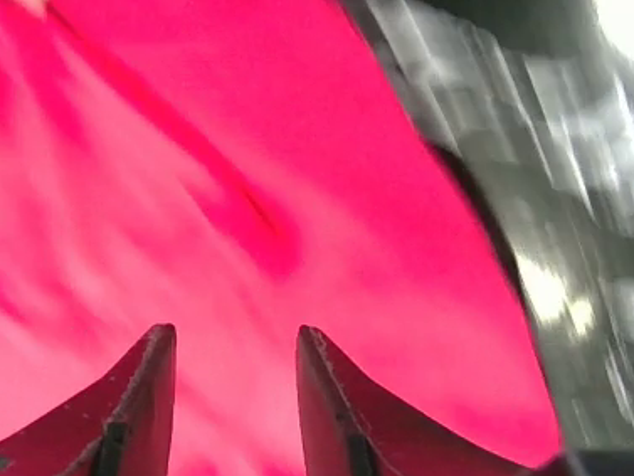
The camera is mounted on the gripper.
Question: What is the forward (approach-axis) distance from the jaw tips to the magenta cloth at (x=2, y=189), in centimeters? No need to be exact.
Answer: ~12 cm

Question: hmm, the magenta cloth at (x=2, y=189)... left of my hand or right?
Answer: left

